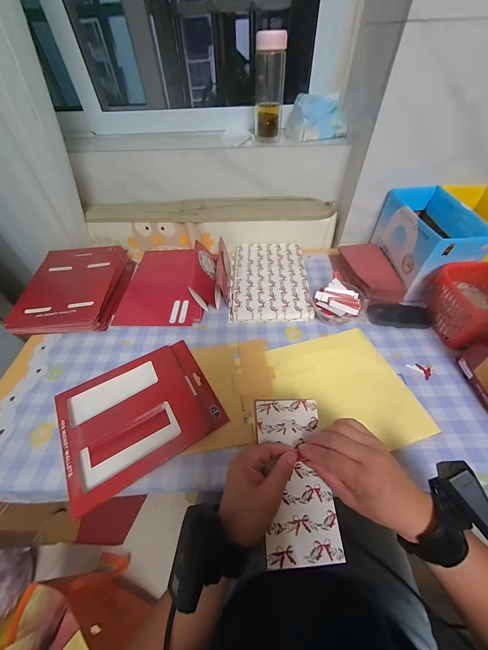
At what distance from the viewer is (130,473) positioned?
1.160 ft

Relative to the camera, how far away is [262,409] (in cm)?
33.2

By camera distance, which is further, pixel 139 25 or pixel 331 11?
pixel 139 25

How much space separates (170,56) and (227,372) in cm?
100.4

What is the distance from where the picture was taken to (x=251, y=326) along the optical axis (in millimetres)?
531

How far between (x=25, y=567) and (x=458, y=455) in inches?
47.47

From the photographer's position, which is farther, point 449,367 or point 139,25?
point 139,25

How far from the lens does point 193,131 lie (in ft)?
2.371

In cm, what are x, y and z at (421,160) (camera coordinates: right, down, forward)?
(40.4, -37.4, 55.9)

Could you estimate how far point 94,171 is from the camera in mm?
618

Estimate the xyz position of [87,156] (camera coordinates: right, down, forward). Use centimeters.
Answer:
(-37.8, -40.8, 59.3)

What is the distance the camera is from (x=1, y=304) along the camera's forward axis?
0.554 m

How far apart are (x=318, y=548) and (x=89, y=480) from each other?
0.315 meters

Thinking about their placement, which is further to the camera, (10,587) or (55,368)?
(10,587)

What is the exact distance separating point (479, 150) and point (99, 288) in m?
0.902

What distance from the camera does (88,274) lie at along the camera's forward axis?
0.599 m

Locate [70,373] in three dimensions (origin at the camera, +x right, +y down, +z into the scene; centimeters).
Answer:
(-33.1, 9.2, 46.8)

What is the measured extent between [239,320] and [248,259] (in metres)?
0.193

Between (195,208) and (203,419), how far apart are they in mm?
537

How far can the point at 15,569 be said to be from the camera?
0.730 metres

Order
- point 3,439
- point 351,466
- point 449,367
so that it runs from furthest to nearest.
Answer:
point 449,367 > point 3,439 > point 351,466

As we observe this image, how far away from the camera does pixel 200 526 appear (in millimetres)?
239

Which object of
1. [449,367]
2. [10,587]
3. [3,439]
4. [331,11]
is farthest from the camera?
[10,587]
